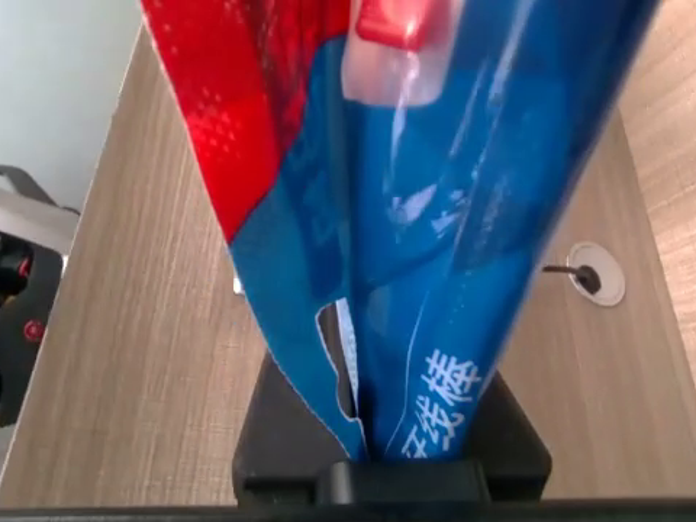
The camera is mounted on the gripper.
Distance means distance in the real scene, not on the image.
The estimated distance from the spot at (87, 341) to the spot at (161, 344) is 3.9 centimetres.
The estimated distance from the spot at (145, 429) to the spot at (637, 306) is 38.5 centimetres.
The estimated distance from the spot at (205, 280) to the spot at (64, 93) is 105.7 centimetres.
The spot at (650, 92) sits 49.0 centimetres from the camera.
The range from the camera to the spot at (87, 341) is 24.8 centimetres.
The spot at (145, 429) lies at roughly 24.3 centimetres from the camera.
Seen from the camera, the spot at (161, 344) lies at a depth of 26.1 centimetres.
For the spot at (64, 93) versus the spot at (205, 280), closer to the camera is the spot at (205, 280).
